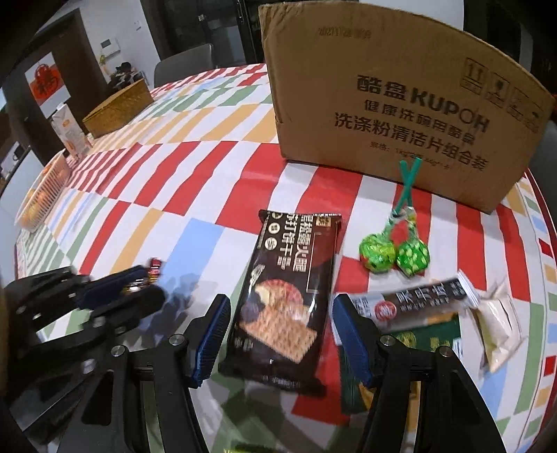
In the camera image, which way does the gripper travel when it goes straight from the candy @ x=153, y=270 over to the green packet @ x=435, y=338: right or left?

right

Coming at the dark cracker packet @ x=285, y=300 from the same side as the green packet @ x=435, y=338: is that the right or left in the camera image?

right

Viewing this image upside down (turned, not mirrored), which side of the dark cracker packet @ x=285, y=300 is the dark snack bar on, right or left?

left

